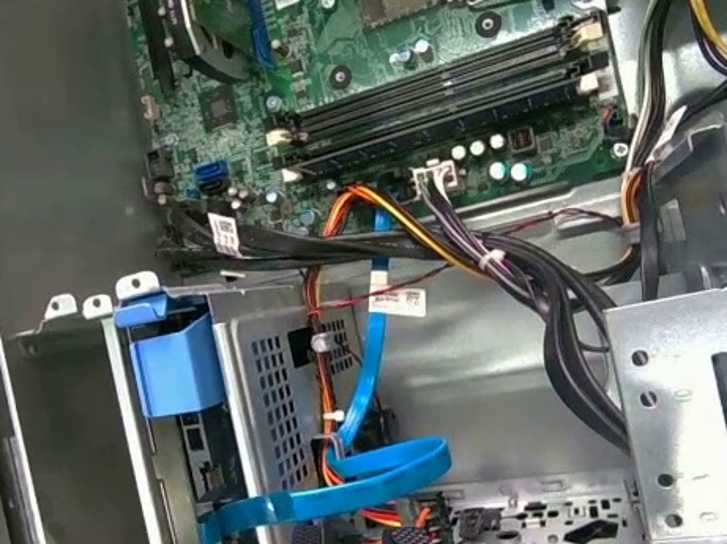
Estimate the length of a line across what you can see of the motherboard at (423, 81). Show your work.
Actual span ≈ 25.4 cm
Endpoints: (141, 81), (617, 81)
Apparent span = 617 - 141 = 476 px
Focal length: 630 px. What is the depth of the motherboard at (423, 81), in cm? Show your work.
Distance = focal length * actual span / apparent span = 630 * 25.4 / 476 = 33.6 cm
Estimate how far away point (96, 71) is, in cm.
33.4
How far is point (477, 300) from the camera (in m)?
0.324
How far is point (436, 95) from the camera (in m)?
0.298
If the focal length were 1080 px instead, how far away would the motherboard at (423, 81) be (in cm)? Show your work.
Distance = focal length * actual span / apparent span = 1080 * 25.4 / 476 = 57.6 cm
